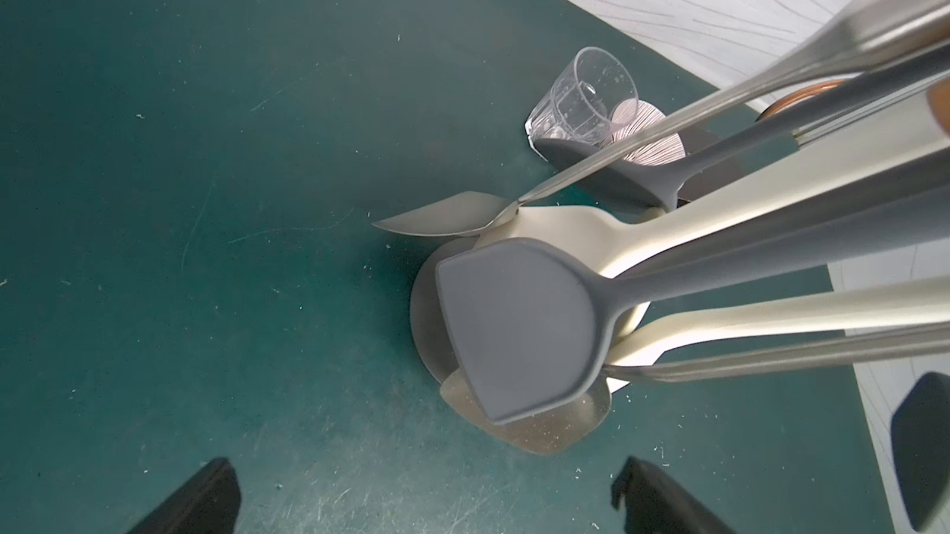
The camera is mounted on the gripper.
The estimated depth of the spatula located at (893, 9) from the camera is 0.11 m.
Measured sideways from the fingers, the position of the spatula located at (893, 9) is 0.13 m to the right.
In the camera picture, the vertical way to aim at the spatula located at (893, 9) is up.
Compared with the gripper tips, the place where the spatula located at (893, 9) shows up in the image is higher.
